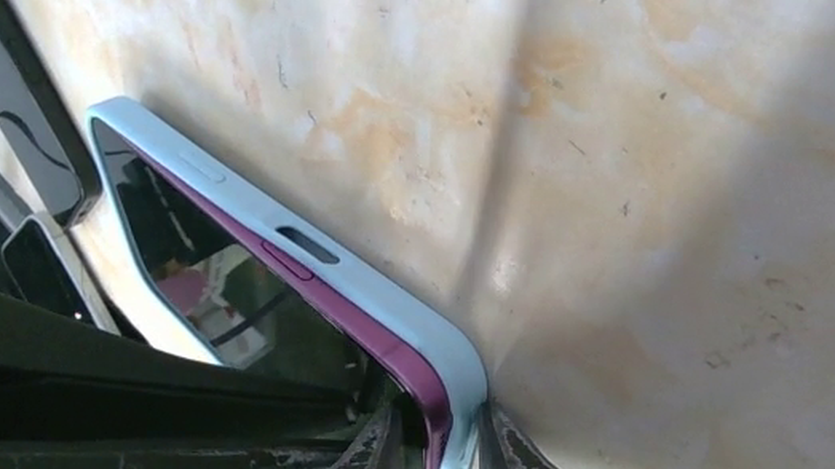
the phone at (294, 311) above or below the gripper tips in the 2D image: above
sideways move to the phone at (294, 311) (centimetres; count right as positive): -3.7
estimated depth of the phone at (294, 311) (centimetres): 16.4
